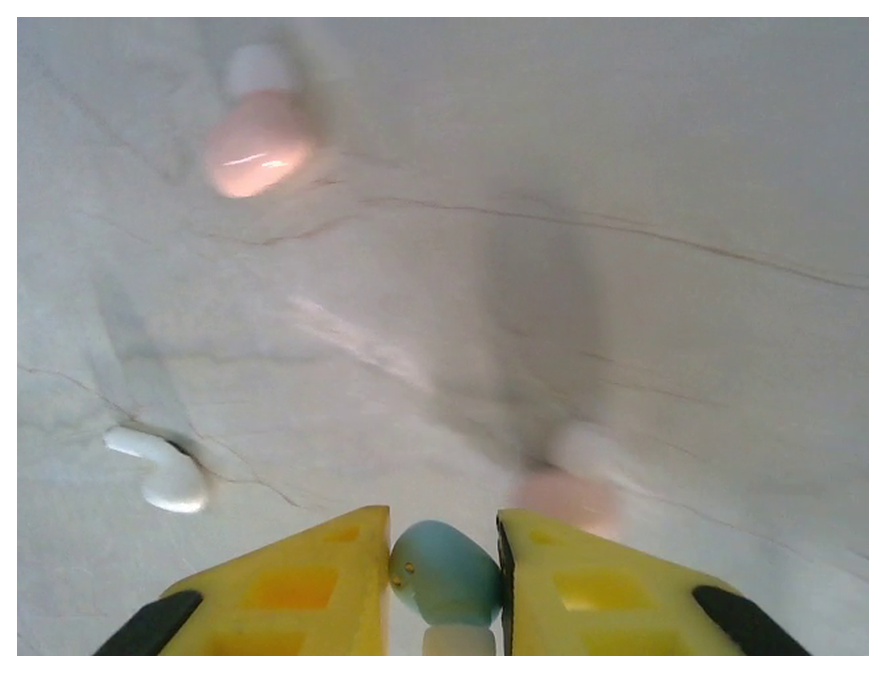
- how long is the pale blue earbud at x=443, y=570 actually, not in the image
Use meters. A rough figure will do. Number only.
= 0.02
